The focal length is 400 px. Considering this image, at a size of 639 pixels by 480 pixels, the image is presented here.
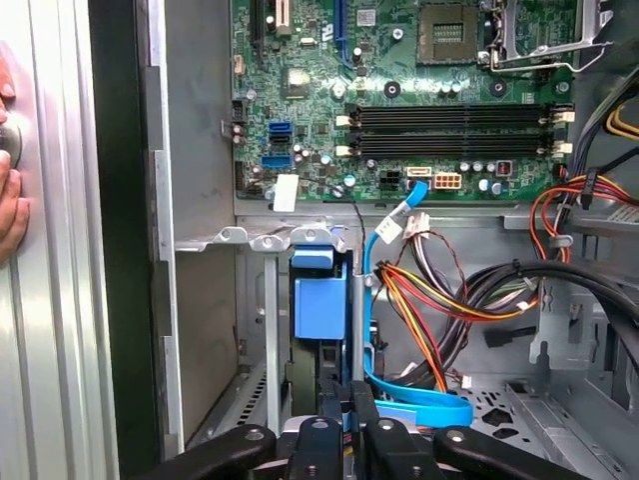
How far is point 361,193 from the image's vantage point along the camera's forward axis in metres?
0.300

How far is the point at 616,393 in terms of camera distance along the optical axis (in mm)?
287

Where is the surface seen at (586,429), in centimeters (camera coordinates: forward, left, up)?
(25.9, -17.7, -12.2)

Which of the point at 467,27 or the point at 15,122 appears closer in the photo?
the point at 467,27

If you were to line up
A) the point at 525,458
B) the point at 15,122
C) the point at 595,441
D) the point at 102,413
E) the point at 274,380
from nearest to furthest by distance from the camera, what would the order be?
1. the point at 525,458
2. the point at 274,380
3. the point at 595,441
4. the point at 15,122
5. the point at 102,413

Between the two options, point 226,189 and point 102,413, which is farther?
point 102,413

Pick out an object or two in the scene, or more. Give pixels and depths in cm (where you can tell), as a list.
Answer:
- cables (438, 299)
- disk (321, 314): 16.9 cm

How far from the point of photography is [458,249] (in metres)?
0.309

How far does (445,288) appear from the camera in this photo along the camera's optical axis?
11.07 inches

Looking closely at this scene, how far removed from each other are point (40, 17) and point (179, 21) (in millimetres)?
194

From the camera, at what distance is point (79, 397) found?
36.7 cm

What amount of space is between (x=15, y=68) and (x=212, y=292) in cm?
26.6

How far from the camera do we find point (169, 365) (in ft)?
0.550

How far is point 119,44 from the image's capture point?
0.147 m

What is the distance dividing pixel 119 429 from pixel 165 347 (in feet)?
0.131

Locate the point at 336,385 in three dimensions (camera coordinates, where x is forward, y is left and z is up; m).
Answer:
(0.167, -0.007, -0.059)

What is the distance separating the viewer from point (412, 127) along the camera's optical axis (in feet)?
0.937

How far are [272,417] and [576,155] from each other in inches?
10.47
